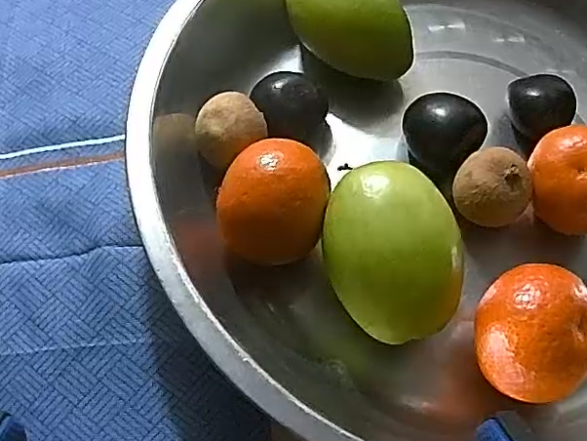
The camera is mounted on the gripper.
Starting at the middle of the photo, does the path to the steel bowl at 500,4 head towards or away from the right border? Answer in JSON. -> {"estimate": "towards"}
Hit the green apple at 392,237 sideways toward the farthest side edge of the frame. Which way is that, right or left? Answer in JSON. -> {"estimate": "left"}
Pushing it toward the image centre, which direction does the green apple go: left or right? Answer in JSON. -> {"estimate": "left"}
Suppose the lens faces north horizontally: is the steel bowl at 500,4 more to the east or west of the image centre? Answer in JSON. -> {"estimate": "east"}
